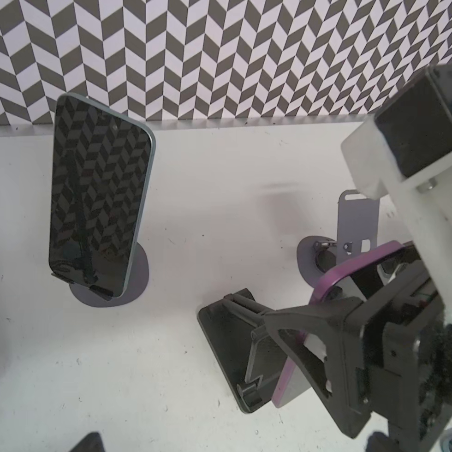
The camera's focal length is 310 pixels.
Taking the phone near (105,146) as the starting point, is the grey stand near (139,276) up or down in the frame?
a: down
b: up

a

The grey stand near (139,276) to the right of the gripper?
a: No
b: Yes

a

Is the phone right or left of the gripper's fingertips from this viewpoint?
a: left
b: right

a

